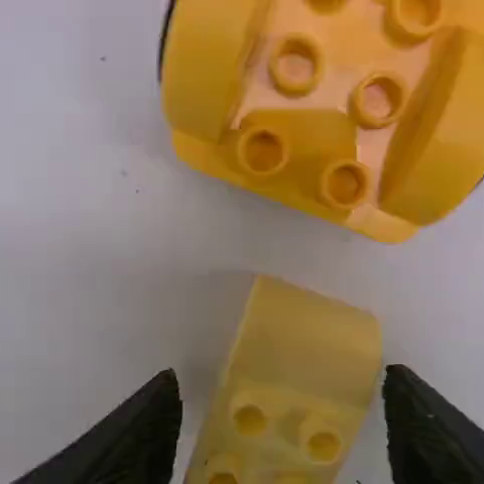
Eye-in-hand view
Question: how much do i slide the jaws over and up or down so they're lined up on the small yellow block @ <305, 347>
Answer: right: 0.5 centimetres, up: 1.5 centimetres

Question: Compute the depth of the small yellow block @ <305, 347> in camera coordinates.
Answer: approx. 8.6 centimetres

